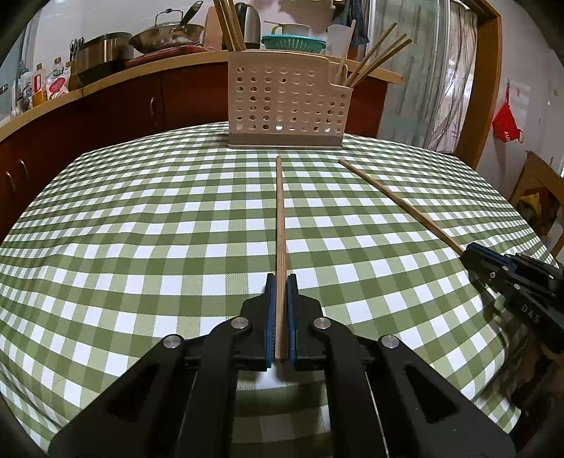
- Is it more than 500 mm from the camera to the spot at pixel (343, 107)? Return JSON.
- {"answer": false}
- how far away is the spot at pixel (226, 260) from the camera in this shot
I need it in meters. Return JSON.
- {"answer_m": 0.142}
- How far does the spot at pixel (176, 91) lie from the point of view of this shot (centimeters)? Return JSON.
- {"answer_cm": 51.4}
